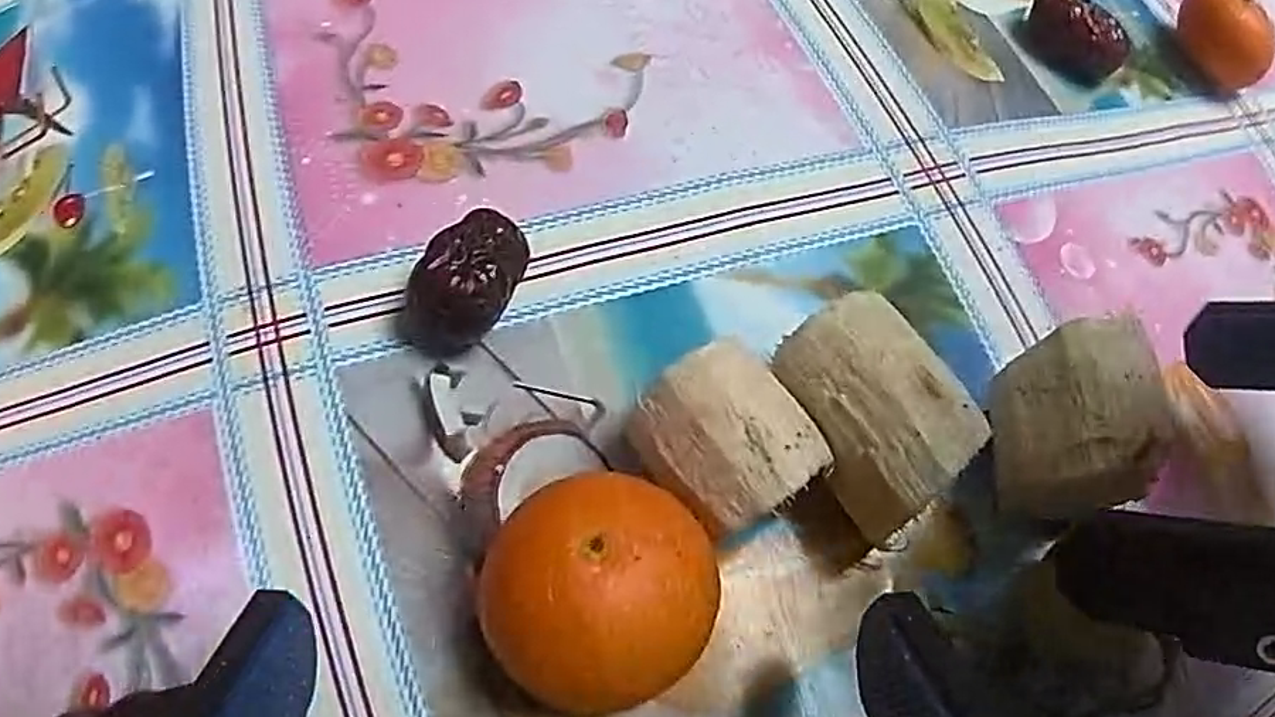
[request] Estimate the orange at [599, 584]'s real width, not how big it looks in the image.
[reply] 3.4 cm
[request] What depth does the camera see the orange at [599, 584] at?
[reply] 11.1 cm
